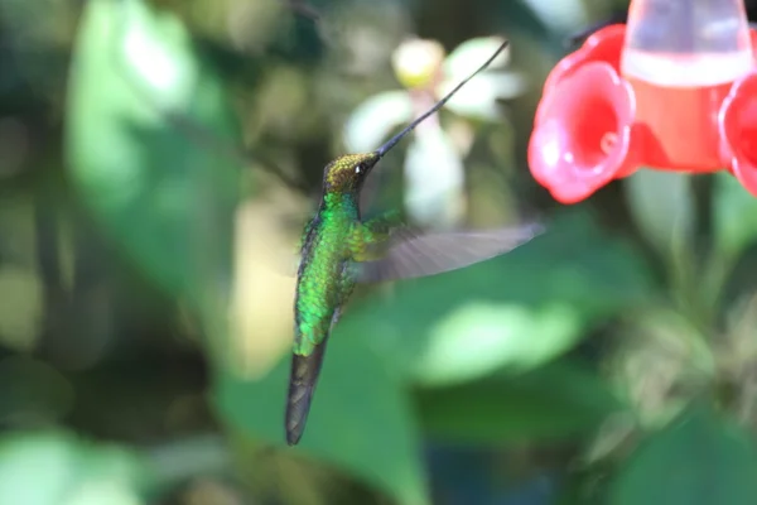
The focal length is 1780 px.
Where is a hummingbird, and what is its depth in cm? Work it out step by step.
Position in the image: (369, 258)
Edge pixels: (285, 428), (505, 42)
Size in the image = √((505 - 285)² + (428 - 42)²) = 444 px
Physical size ≈ 17.0 cm
Depth = focal length × physical size / size in the image = 1780 × 17.0 / 444 = 68.2 cm
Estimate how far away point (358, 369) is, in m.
0.899
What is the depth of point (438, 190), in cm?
84.8
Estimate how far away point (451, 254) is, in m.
0.631
